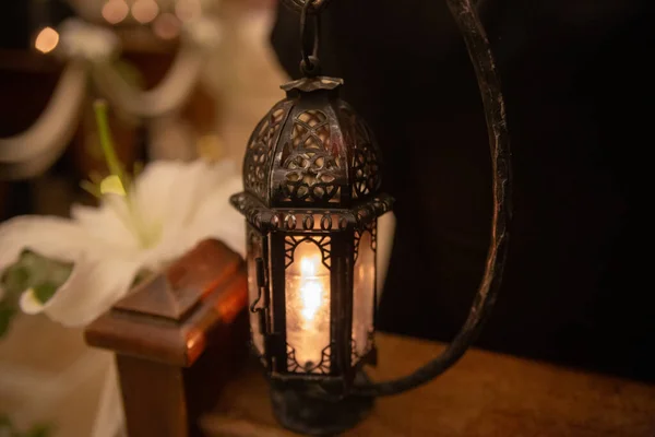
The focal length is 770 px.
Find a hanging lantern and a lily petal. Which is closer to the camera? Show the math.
Hanging lantern: at (313, 236), depth: about 47.4 cm
Lily petal: at (199, 211), depth: about 63.2 cm
Depths: 47.4 < 63.2
Closer: hanging lantern
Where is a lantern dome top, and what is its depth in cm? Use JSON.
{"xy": [312, 151], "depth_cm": 46.6}
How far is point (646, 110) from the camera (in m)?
0.529
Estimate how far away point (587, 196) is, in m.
0.556
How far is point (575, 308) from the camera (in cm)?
58.6
